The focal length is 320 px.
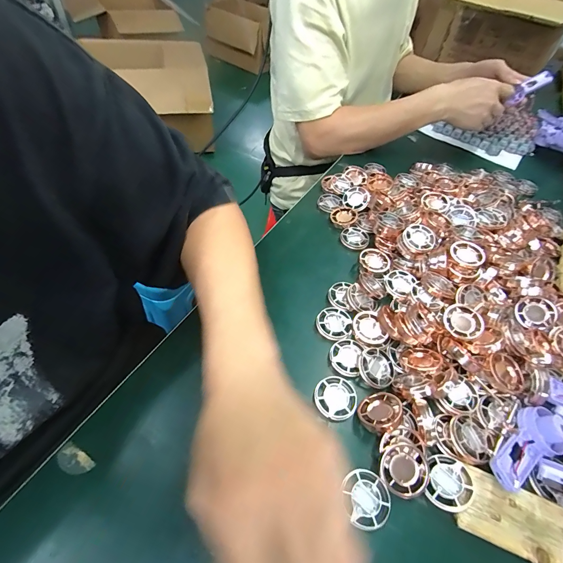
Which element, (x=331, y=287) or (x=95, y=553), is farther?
(x=331, y=287)

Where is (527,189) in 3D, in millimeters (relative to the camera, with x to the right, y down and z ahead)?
(441, -166, 566)

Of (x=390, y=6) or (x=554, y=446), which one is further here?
(x=390, y=6)

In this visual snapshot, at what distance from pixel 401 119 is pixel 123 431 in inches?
23.61

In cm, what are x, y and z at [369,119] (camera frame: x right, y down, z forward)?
(14.8, -27.2, 53.2)

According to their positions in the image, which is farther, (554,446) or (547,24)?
(547,24)

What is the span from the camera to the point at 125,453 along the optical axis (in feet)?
0.90

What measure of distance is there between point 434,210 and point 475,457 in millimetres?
321

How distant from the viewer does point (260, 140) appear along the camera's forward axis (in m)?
2.48

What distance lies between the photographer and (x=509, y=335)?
12.96 inches

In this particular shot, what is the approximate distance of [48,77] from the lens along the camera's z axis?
18.1 cm

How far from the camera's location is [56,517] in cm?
23.8

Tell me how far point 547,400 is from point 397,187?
0.33m

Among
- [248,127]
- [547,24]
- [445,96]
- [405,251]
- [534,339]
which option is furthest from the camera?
[248,127]

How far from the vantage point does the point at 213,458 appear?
0.17 metres

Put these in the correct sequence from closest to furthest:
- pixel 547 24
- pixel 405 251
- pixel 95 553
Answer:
pixel 95 553 < pixel 405 251 < pixel 547 24

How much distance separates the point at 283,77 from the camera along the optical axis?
21.77 inches

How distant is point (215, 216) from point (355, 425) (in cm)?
23.8

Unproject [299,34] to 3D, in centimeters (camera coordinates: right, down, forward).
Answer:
(2.8, -40.0, 51.0)

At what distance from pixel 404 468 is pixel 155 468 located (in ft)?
0.69

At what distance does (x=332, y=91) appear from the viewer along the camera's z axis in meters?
0.56

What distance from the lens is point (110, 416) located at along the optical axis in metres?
0.28

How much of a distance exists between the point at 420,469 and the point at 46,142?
0.35 m
